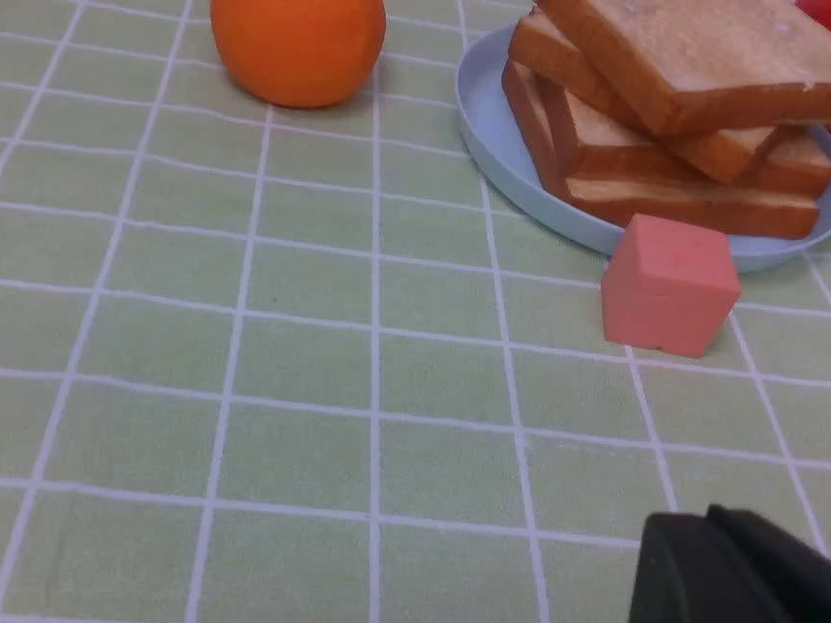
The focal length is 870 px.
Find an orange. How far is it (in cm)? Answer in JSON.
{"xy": [299, 46], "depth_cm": 36.4}
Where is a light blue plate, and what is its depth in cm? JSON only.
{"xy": [489, 127], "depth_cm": 40.8}
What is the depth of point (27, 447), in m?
0.25
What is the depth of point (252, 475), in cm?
25.7
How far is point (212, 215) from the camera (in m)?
0.34
